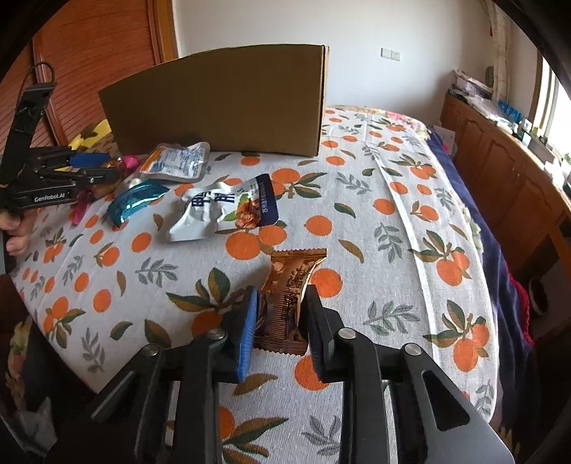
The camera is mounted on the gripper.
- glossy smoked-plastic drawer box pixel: not in this picture
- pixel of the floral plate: no floral plate visible
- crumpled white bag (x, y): x=228, y=210
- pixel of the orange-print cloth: x=356, y=200
